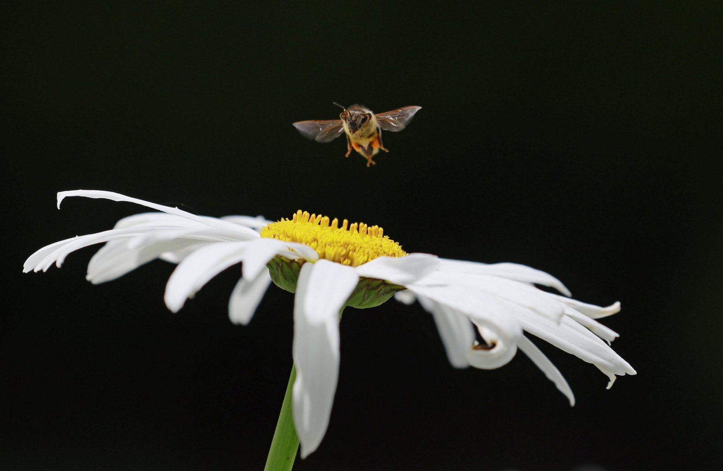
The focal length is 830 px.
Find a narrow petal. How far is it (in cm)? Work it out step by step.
Location: (160, 208)
Edges: (58, 192), (258, 234)
Size in pixels = sqrt((258 - 58)^2 + (234 - 192)^2) = 204 px
Real size: about 3.7 cm
Distance from the camera = focal length * real size / size in pixels = 830 * 3.7 / 204 = 15.1 cm
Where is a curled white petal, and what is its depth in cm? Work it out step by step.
Location: (318, 346)
Edges: (305, 456), (325, 260)
Size in pixels = sqrt((325 - 305)^2 + (456 - 260)^2) = 197 px
Real size: about 2.5 cm
Distance from the camera = focal length * real size / size in pixels = 830 * 2.5 / 197 = 10.5 cm
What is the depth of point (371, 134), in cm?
19.4
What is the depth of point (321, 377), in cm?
10.3
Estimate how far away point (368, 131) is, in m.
0.193
